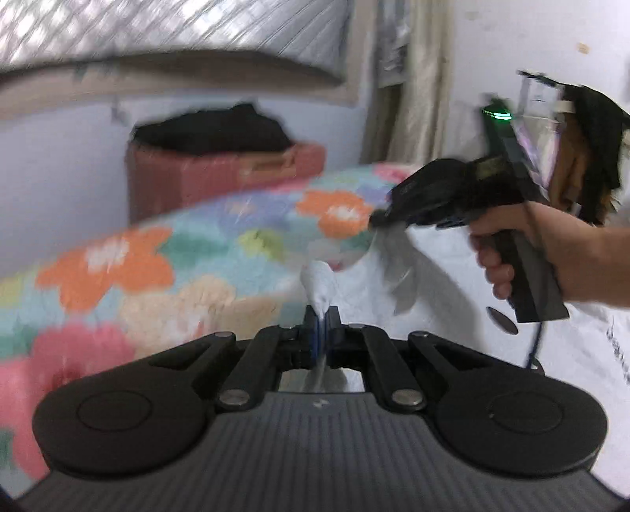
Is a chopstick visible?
Nope
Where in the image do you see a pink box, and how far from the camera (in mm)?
(221,173), 503 mm
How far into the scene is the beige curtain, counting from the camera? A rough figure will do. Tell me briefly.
About 1138 mm.
